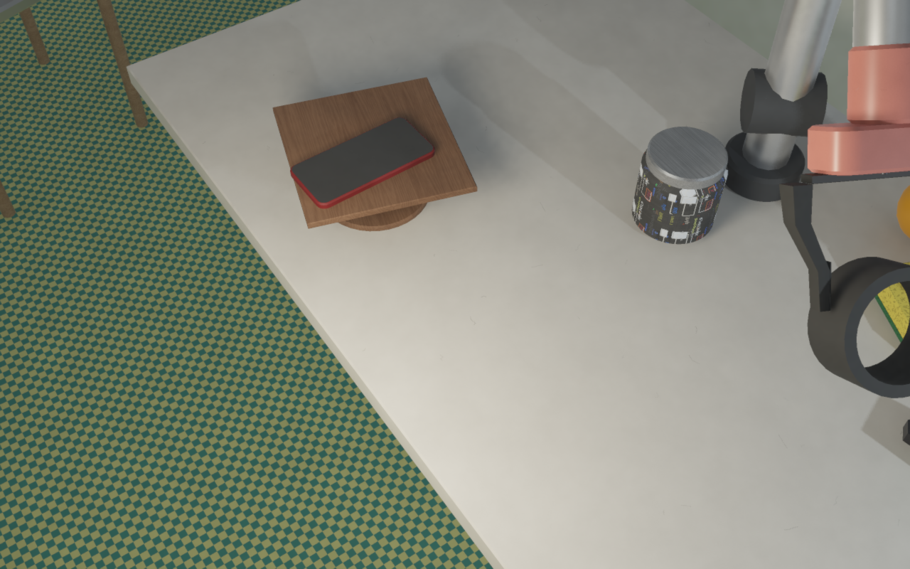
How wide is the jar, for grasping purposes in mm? 86 mm
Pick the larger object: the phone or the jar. the phone
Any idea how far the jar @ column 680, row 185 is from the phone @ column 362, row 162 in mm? 326 mm
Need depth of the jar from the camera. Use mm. 1013 mm
